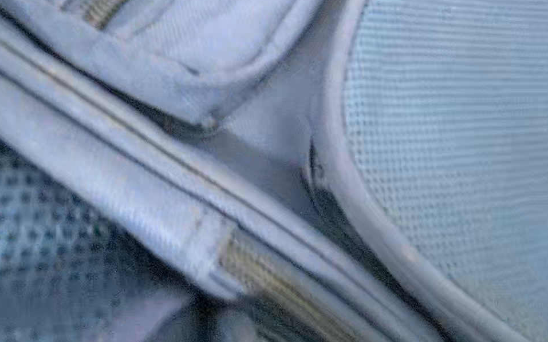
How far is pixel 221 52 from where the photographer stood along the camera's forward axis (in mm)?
88

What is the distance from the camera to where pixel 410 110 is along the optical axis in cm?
9.9

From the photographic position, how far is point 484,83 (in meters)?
0.115

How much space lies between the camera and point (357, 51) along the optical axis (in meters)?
0.095

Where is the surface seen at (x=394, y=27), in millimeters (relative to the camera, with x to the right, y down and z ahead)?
(28, -33, 104)

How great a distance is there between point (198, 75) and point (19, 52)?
0.111 feet

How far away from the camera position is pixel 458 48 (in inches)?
4.47

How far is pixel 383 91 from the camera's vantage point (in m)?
0.096

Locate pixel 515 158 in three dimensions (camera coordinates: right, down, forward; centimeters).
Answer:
(6.1, -0.2, 11.2)

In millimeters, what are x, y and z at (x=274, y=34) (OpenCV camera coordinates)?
(-1, -31, 98)

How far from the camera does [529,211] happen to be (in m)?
0.110

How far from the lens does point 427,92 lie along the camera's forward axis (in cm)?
10.4

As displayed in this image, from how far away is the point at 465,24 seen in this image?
0.117 meters

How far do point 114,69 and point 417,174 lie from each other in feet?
0.229
